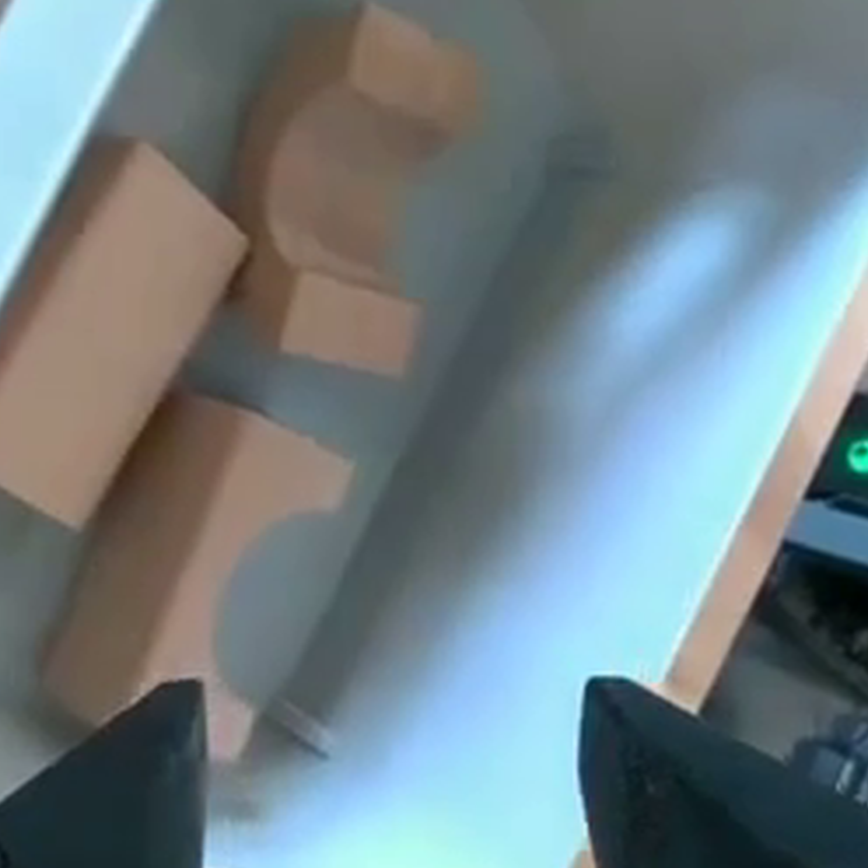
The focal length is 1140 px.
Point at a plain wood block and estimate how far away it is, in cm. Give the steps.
Location: (134, 253)
Edge pixels: (7, 492), (180, 176)
Apparent size = sqrt((180 - 7)**2 + (492 - 176)**2) = 360 px
Physical size ~ 6.1 cm
Depth = focal length * physical size / apparent size = 1140 * 6.1 / 360 = 19.3 cm
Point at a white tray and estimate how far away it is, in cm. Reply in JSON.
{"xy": [649, 215], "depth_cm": 24.8}
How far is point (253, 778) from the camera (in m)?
0.245
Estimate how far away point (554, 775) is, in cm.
21.8
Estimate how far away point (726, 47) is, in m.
0.228
